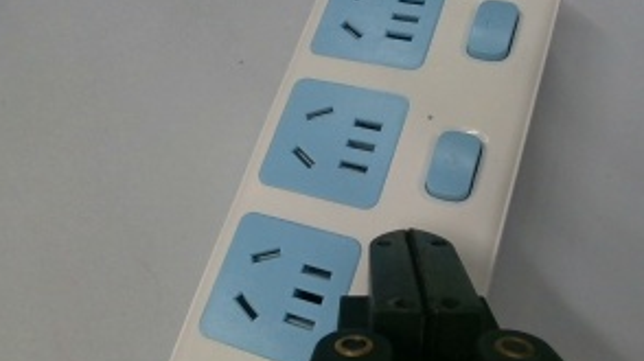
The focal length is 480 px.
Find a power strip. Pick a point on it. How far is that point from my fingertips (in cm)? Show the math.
Where the fingertips would meet: pixel (396, 261), depth ≈ 11.2 cm
Power strip: pixel (388, 145), depth ≈ 12.4 cm
Ahead = object depth - fingertip depth = 12.4 - 11.2 = 1.2 cm
Right of the fingertips ≈ -0.1 cm
Down from the fingertips ≈ -3.0 cm
Straight-line distance = √(ahead² + right² + down²) = √(1.2² + (-0.1)² + (-3.0)²) = 3.2 cm
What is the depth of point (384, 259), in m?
0.087
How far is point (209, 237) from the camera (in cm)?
15.8
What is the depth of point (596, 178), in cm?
14.1
